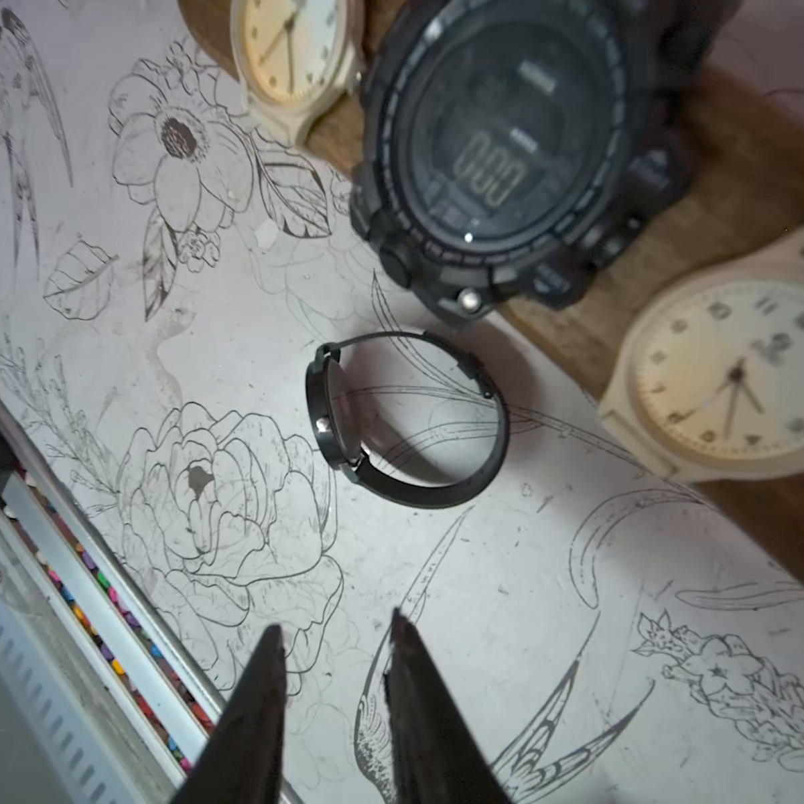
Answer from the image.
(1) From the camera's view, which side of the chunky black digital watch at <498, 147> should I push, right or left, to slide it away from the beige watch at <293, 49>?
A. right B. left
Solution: B
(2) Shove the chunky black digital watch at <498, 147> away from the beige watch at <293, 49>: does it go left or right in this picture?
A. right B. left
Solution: A
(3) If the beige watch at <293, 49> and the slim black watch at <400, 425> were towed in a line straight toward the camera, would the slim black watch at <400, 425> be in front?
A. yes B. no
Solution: B
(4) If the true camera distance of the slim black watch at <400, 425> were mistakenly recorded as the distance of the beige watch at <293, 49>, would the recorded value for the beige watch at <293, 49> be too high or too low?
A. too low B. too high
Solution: B
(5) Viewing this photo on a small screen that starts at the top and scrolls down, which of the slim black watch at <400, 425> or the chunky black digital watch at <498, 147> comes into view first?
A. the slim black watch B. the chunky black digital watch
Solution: B
